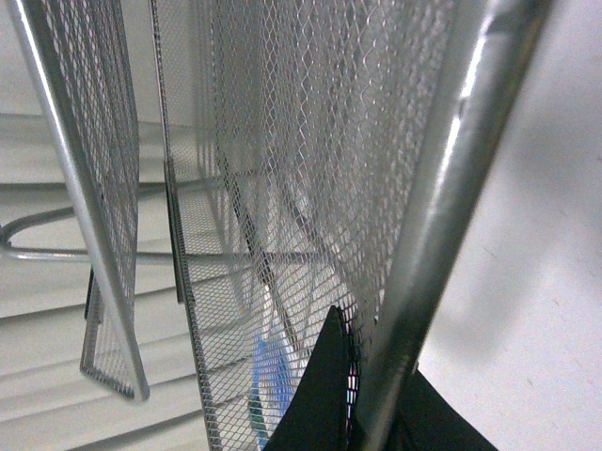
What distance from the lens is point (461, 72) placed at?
0.204 feet

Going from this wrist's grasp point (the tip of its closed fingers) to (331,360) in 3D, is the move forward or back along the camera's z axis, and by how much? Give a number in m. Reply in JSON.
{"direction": "back", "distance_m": 0.025}

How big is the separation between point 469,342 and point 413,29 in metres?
0.153

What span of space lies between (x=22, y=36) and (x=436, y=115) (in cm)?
8.8

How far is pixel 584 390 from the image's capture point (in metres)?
0.139

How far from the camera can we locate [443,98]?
2.54 inches

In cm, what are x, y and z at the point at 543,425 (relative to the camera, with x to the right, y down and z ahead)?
(10.2, 8.3, 15.7)

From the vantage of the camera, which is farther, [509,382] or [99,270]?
[509,382]

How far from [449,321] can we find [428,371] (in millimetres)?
42

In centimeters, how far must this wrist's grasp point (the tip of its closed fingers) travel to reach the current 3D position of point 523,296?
10.5

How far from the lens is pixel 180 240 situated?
28.2 cm

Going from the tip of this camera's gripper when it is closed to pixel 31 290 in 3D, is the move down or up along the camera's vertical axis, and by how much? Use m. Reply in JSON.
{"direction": "down", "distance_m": 0.051}

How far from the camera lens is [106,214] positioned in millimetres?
124

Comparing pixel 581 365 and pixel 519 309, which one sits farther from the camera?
pixel 519 309

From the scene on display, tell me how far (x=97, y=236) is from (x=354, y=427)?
92 millimetres

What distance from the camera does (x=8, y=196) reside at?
38.8 centimetres

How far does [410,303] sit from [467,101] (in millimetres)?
36

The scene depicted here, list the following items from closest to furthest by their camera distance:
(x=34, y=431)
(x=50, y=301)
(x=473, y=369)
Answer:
(x=473, y=369), (x=50, y=301), (x=34, y=431)

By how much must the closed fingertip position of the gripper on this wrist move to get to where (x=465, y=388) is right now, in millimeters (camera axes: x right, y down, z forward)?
(79, 62, 97)

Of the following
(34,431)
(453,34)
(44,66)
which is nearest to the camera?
(453,34)

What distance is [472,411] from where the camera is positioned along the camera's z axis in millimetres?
194

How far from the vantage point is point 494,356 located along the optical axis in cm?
17.7

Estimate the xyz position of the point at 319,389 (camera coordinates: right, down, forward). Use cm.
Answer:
(0.3, 2.9, 6.9)

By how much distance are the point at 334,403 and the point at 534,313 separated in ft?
0.419

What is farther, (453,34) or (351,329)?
(351,329)

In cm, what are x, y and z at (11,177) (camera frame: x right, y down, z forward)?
(-29.1, -5.3, 37.3)

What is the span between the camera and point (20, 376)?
1.700ft
